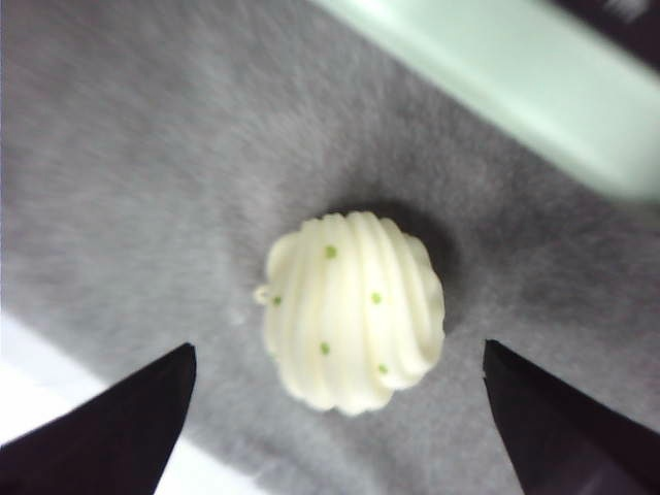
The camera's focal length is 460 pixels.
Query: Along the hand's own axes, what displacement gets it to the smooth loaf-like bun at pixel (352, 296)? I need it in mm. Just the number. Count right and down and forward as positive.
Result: (3, -18, 1)
